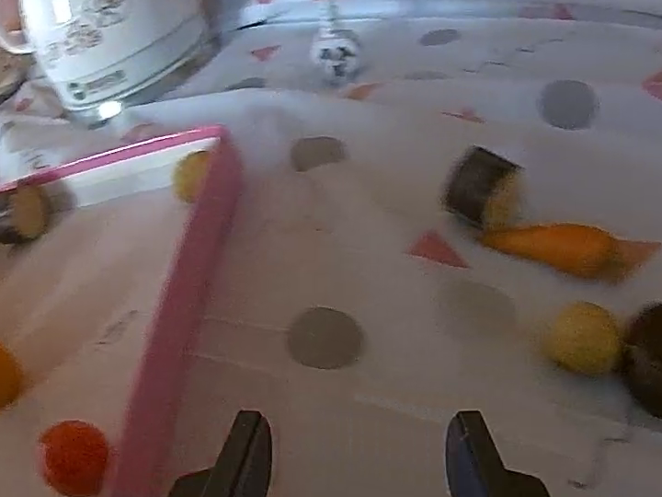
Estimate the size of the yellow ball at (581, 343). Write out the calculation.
True size ≈ 2.5 cm
Endpoints: (571, 373), (596, 304)
Apparent size = √((596 − 571)² + (373 − 304)²) = 73 px
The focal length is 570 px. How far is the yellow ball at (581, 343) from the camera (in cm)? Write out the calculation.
Distance = focal length × true size / apparent size = 570 × 2.5 / 73 = 19.5 cm
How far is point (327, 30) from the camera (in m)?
0.347
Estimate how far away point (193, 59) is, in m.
0.431
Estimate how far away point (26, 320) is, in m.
0.259
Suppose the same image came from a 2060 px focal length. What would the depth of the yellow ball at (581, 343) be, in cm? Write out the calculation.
Distance = focal length × true size / apparent size = 2060 × 2.5 / 73 = 70.5 cm
